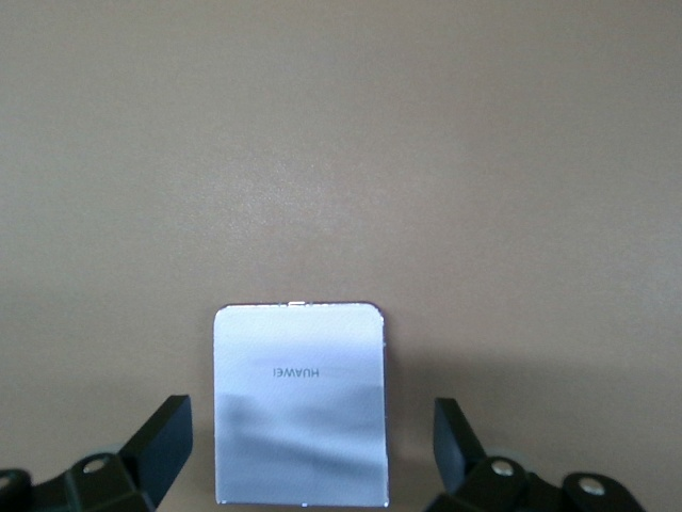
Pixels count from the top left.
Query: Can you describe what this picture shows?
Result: A pale, silvery-lilac Huawei phone lies face down on a plain beige-grey surface between the two black fingers of a gripper.
Query: The squarish pale lilac phone located at (299, 403) is how far from the surface at (538, 271)?
Result: About 12.3 centimeters.
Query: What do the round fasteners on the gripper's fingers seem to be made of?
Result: They seem to be made of shiny metal.
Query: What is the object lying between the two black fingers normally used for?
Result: It is normally used for making calls, sending messages and running apps.
